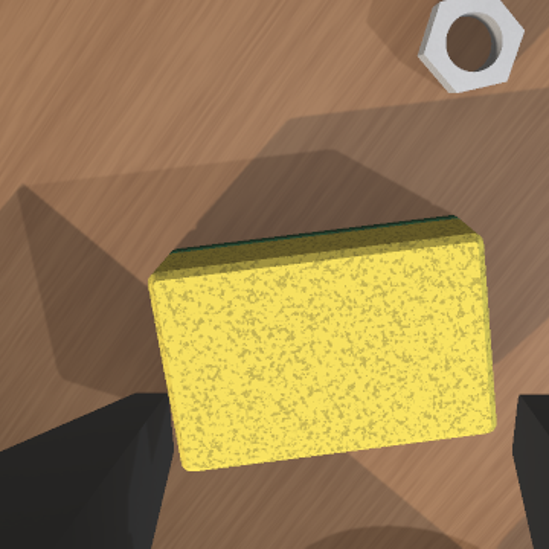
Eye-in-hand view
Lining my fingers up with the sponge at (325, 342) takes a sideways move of 5 mm left.
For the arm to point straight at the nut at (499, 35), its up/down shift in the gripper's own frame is 57 mm up.
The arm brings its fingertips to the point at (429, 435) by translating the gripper 25 mm right, 51 mm down and 67 mm forward.
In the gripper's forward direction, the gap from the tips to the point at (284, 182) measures 111 mm.
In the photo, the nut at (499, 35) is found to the right of the gripper.
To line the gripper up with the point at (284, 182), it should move 19 mm left and 13 mm up.
